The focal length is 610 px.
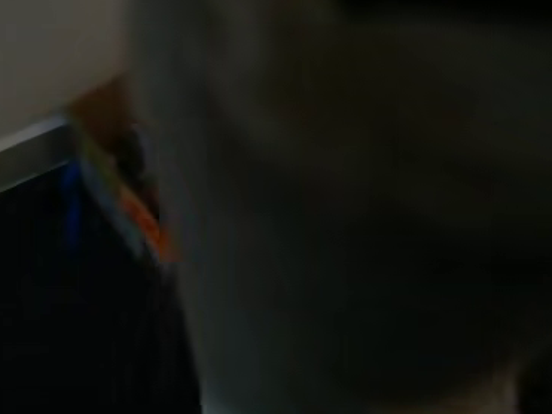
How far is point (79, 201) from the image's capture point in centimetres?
78.3

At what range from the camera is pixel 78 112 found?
70.0 centimetres

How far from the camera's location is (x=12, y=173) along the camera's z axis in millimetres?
762

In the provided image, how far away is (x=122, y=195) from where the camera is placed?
664mm
